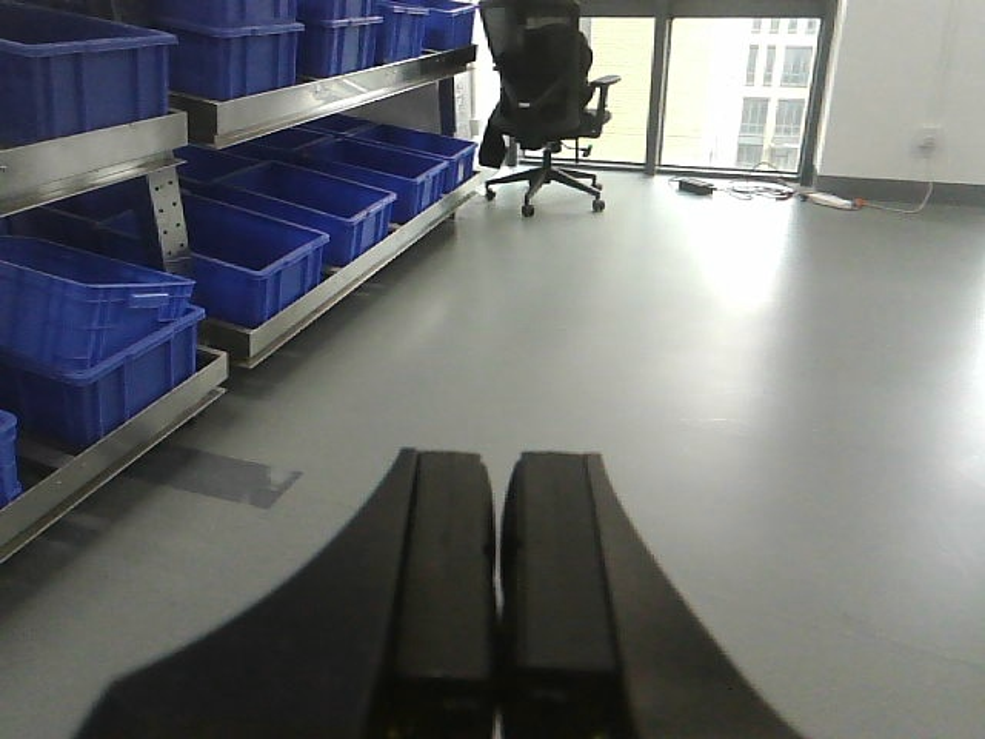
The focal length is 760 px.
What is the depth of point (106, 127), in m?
1.51
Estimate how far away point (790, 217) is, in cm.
353.4
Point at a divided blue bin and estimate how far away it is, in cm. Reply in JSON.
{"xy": [77, 307], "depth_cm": 140.0}
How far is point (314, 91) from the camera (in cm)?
224.0
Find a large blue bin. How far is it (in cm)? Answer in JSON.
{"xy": [411, 176], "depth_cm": 312.1}
